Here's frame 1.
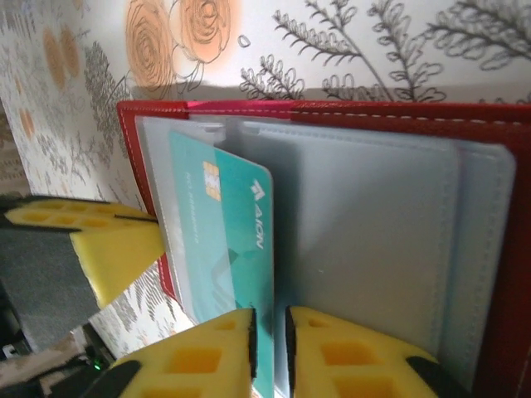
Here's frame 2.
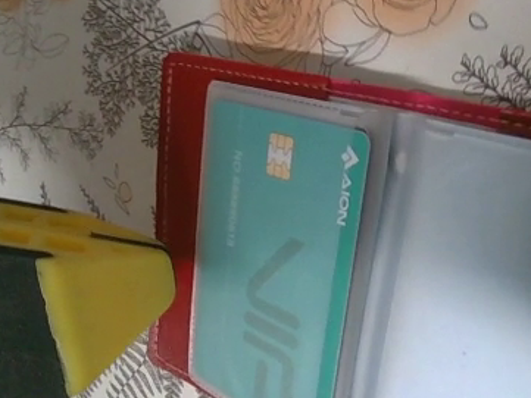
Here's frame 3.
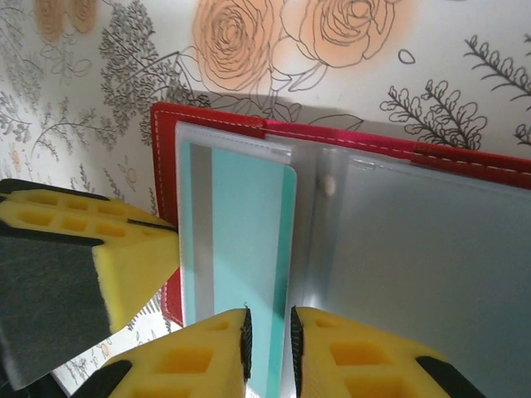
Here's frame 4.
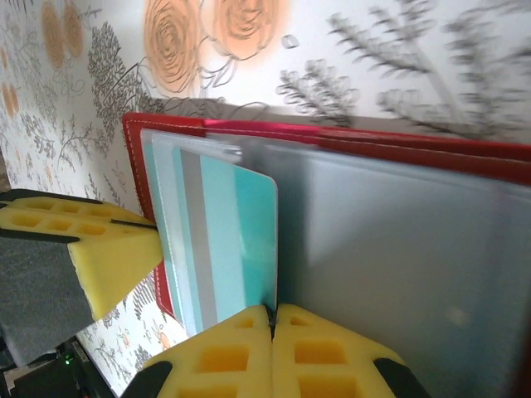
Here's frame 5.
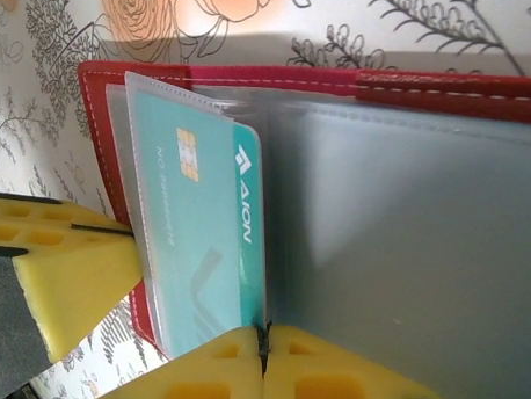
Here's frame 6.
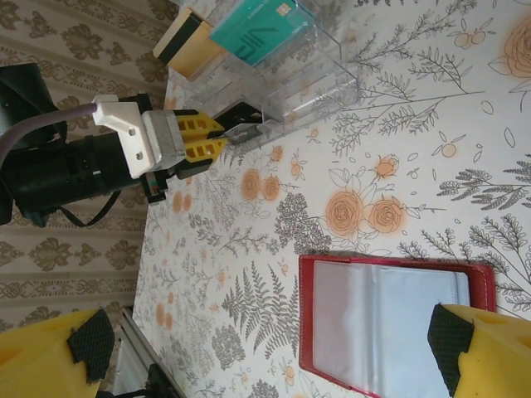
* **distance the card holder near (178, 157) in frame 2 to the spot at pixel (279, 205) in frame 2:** 4.9 cm
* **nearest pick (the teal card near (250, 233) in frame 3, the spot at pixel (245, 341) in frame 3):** the spot at pixel (245, 341) in frame 3
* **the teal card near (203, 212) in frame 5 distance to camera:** 10.4 cm
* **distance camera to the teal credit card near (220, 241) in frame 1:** 11.0 cm
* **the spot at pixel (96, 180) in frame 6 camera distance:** 29.9 cm
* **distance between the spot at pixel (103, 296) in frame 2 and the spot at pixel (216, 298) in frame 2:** 3.8 cm
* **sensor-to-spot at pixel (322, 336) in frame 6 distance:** 27.8 cm
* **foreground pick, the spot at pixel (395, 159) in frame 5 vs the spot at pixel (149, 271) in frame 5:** the spot at pixel (395, 159) in frame 5
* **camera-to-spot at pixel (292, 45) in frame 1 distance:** 7.9 cm
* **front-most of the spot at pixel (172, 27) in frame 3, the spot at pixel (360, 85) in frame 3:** the spot at pixel (360, 85) in frame 3
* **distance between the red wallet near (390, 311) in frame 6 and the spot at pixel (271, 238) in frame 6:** 15.6 cm
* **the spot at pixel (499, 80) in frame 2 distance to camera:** 11.9 cm
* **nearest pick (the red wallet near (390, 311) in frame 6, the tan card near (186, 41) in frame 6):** the red wallet
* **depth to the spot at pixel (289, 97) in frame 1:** 8.4 cm
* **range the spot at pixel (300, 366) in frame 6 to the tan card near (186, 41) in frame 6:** 34.5 cm
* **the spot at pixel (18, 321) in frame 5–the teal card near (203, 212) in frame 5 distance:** 6.7 cm
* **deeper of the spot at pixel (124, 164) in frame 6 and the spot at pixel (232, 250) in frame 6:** the spot at pixel (232, 250) in frame 6
